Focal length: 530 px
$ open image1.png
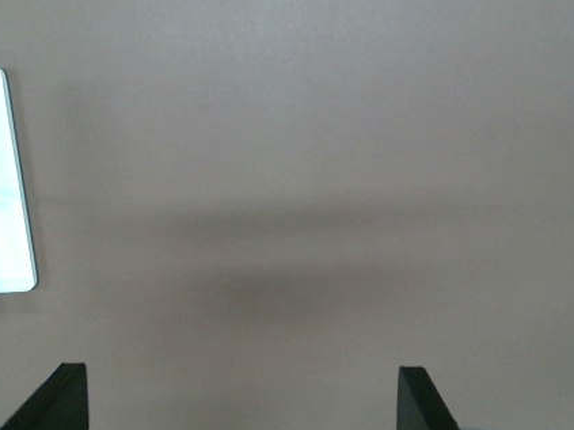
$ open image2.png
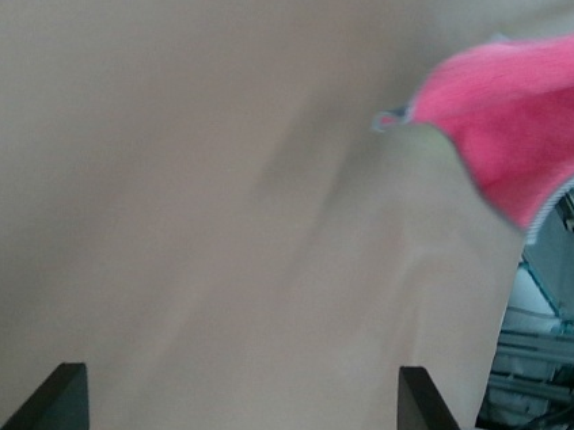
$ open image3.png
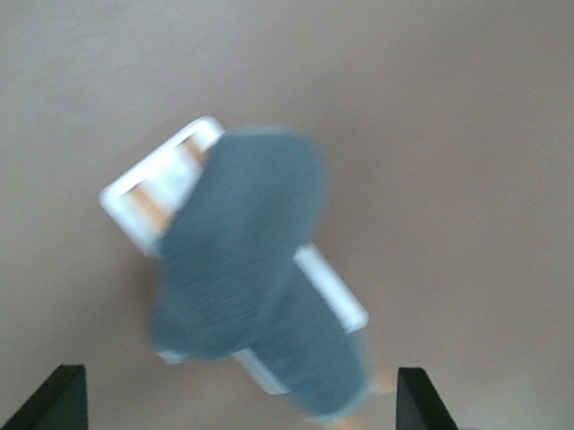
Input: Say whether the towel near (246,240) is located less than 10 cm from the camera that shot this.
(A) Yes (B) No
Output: (B)
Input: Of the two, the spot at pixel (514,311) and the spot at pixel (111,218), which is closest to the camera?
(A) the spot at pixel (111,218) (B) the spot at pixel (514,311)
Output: (A)
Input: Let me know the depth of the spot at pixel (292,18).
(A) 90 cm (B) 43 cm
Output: (B)
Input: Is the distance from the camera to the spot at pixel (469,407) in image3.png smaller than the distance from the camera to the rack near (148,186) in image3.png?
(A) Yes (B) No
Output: (B)
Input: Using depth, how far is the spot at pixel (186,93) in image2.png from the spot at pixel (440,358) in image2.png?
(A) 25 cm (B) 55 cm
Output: (B)
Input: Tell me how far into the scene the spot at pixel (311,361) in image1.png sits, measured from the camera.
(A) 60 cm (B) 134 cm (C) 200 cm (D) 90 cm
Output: (A)
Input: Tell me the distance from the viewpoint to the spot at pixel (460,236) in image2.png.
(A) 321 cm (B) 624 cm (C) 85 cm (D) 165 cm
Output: (C)
